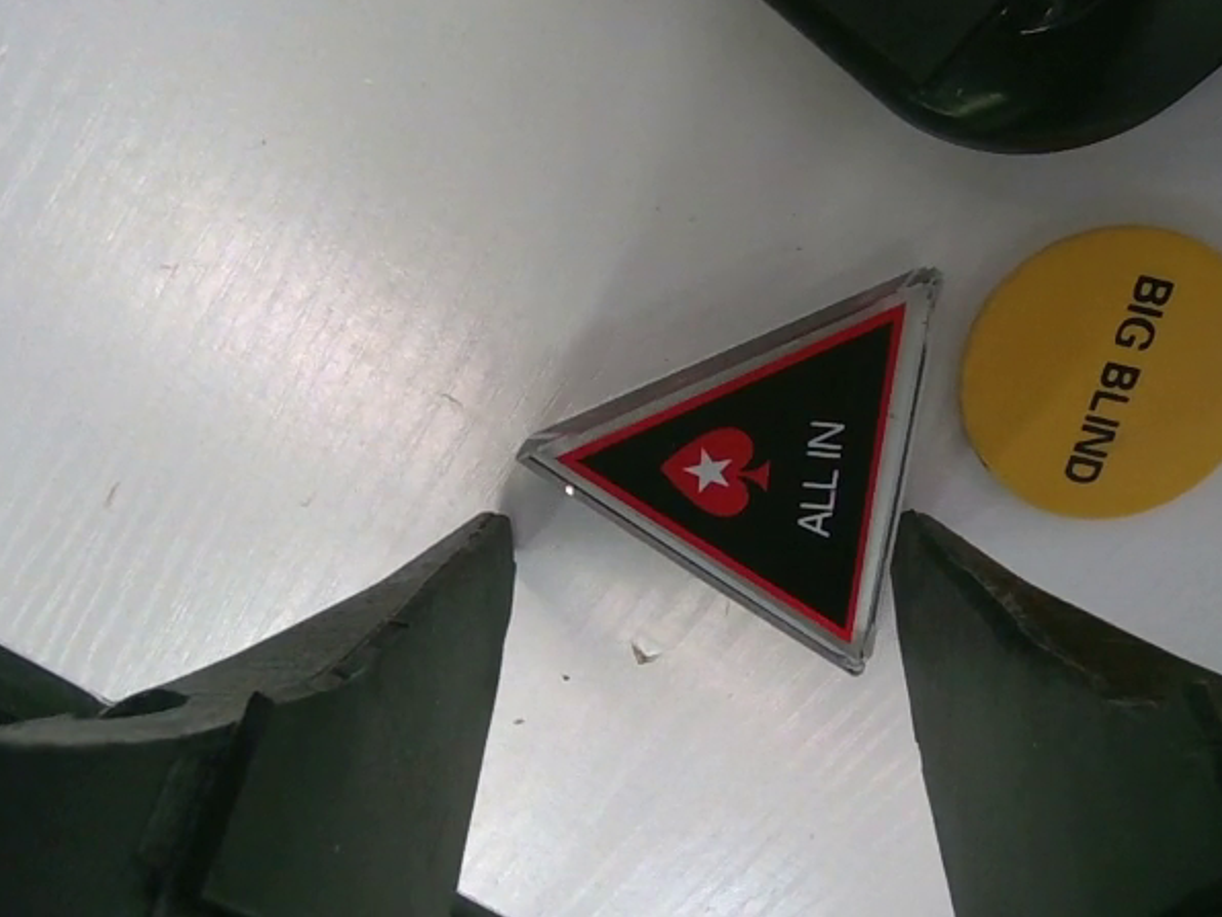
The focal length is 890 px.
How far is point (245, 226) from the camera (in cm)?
13.6
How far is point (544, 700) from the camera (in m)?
0.165
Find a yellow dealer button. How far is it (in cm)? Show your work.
Position in the image: (1112, 376)
Edge pixels: (1114, 228), (1114, 515)
Apparent size = 515 − 228 = 287 px
Real size ≈ 4.7 cm
Depth = focal length × real size / apparent size = 890 × 4.7 / 287 = 14.6 cm
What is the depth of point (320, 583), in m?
0.157
